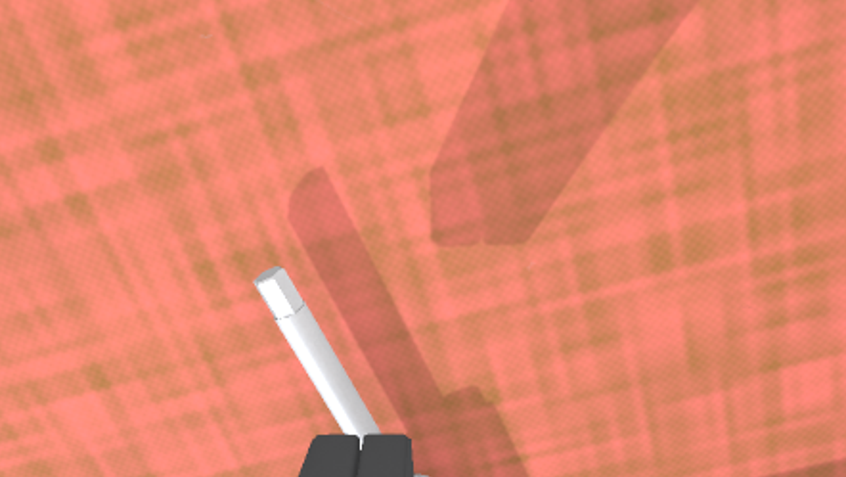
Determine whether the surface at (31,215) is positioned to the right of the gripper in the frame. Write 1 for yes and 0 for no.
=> 0
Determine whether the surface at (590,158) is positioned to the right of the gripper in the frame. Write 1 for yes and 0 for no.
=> 1
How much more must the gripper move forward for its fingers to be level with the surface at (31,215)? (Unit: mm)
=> 31mm
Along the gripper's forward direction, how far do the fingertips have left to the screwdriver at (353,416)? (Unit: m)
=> 0.019m
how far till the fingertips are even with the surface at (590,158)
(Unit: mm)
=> 33mm
